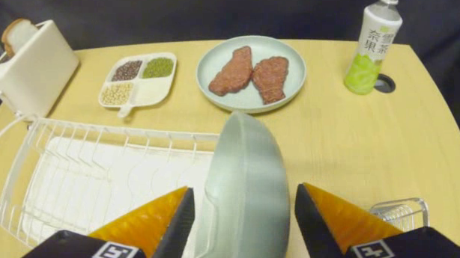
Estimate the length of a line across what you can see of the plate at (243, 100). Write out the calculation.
Real size ≈ 21.9 cm
Edges: (196, 74), (305, 74)
Size in pixels = 305 - 196 = 109 px
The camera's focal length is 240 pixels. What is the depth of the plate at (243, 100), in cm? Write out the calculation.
Depth = focal length · real size / size in pixels = 240 · 21.9 / 109 = 48.2 cm
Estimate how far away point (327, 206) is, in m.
0.113
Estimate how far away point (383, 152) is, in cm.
33.2
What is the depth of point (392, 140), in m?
0.344
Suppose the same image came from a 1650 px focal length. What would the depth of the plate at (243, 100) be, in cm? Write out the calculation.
Depth = focal length · real size / size in pixels = 1650 · 21.9 / 109 = 331.5 cm
